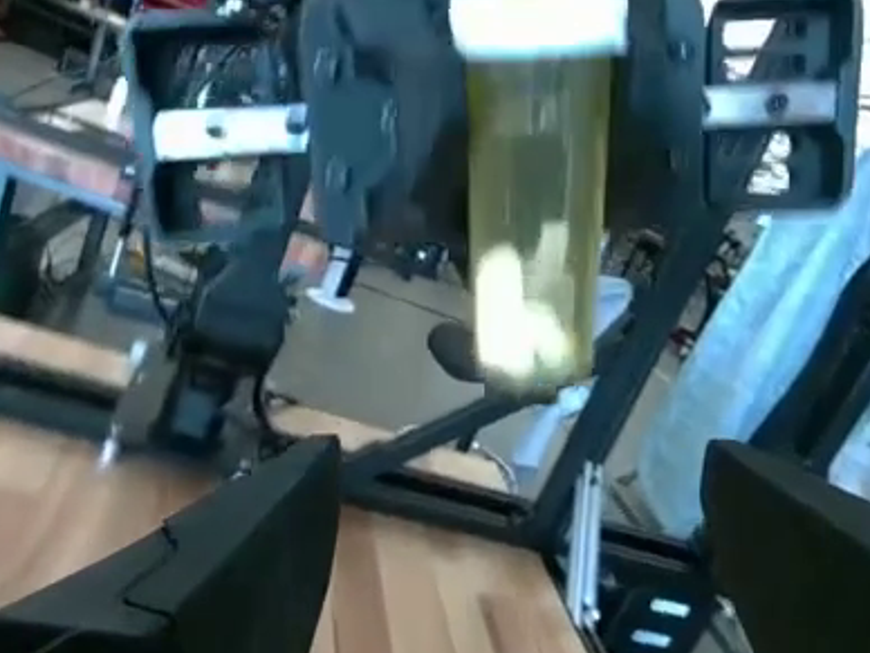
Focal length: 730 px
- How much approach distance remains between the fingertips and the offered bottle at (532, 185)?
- ~44 mm
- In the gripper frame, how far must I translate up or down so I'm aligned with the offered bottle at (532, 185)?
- Up: 37 mm
